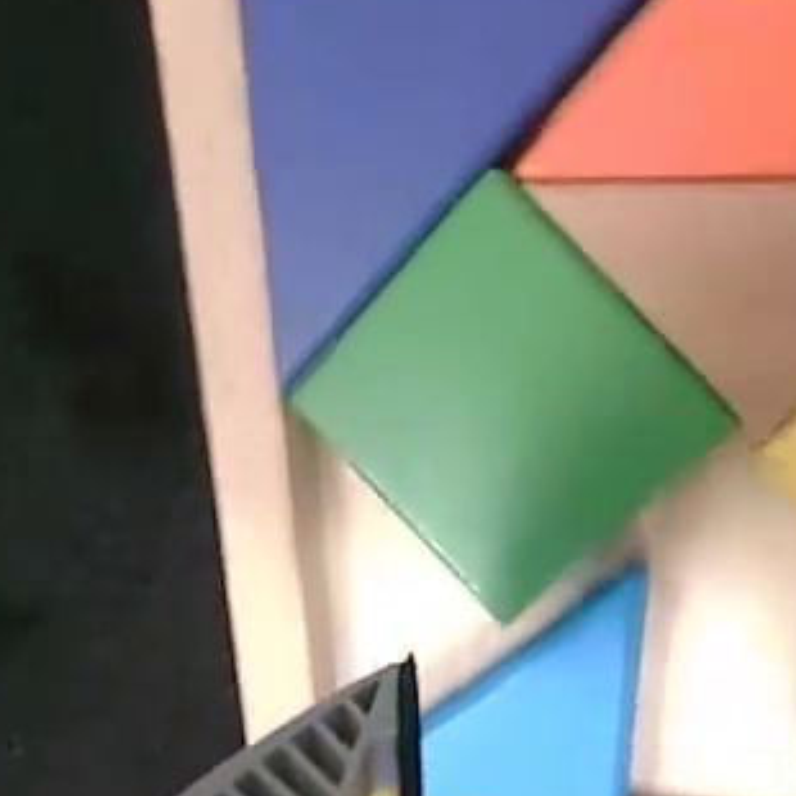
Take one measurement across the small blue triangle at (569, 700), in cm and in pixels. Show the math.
True span ≈ 2.2 cm
Edge pixels: (459, 690), (633, 707)
Span in the image = √((633 − 459)² + (707 − 690)²) = 175 px
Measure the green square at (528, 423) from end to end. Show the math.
True span ≈ 3.8 cm
Edge pixels: (392, 280), (625, 526)
Span in the image = √((625 − 392)² + (526 − 280)²) = 339 px
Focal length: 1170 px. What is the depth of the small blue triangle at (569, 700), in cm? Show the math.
Distance = focal length × true span / span in the image = 1170 × 2.2 / 175 = 14.7 cm
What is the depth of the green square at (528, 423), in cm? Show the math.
Distance = focal length × true span / span in the image = 1170 × 3.8 / 339 = 13.1 cm
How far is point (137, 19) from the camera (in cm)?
13.2
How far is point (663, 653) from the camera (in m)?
0.136
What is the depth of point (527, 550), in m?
0.134
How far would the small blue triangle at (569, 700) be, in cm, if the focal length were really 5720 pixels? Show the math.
Distance = focal length × true span / span in the image = 5720 × 2.2 / 175 = 71.9 cm
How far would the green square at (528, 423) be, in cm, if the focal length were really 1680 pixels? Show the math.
Distance = focal length × true span / span in the image = 1680 × 3.8 / 339 = 18.8 cm
